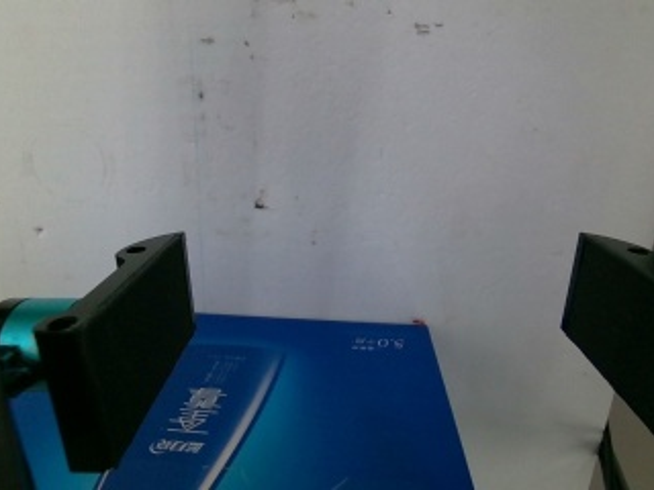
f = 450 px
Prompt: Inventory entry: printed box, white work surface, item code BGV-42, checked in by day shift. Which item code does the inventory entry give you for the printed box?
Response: The inventory entry gives the item code BGV-42.

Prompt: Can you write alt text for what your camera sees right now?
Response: A box with printed lettering lies on a scuffed white surface between two black gripper fingers.

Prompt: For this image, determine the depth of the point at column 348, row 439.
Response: About 202 millimeters

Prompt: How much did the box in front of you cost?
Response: I can't tell what the box cost from this photo.

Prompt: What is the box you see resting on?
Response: A marked white surface.

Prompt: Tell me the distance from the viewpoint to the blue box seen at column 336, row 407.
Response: About 224 millimeters

